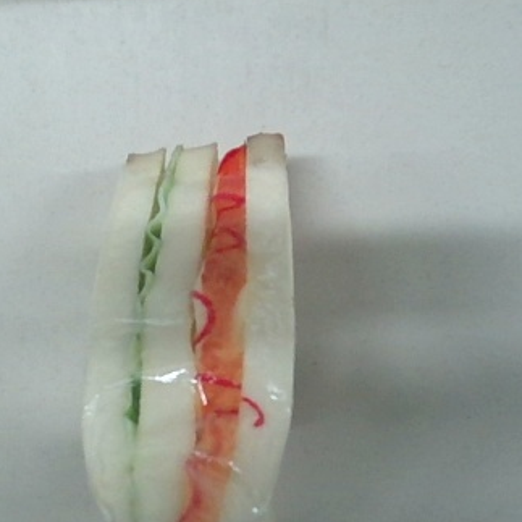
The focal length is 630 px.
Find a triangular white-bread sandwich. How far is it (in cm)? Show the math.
Location: (191, 340)
Edges: (87, 401), (290, 408)
Apparent size = √((290 - 87)² + (408 - 401)²) = 203 px
True size ≈ 4.4 cm
Distance = focal length · true size / apparent size = 630 · 4.4 / 203 = 13.7 cm
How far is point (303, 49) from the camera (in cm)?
20.3
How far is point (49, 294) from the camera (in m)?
0.228
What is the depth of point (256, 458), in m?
0.129
